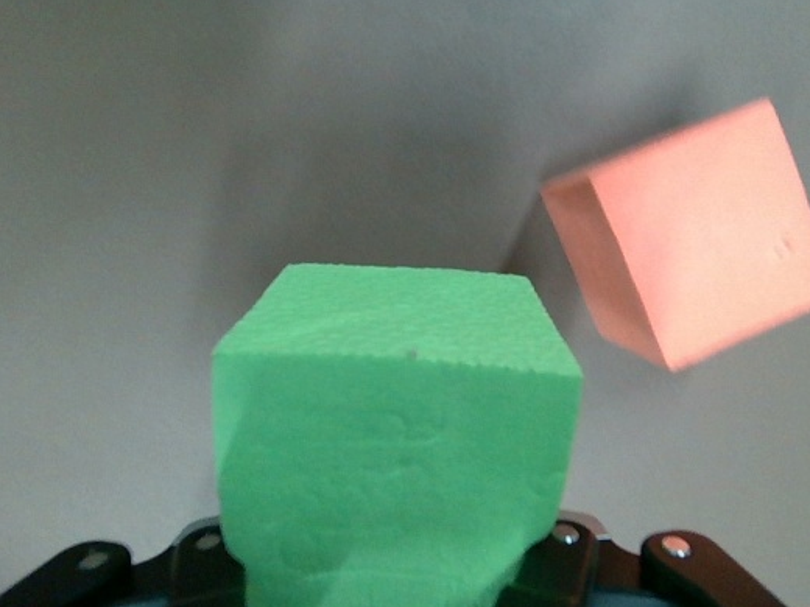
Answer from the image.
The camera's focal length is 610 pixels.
When swapping the green block seen at (396, 403) and the orange block seen at (690, 235), which object travels toward the right of the frame: the orange block seen at (690, 235) or the green block seen at (396, 403)? -> The green block
Which has fewer pixel columns between it and the image's left edge: the orange block seen at (690, 235) or the green block seen at (396, 403)? -> The green block
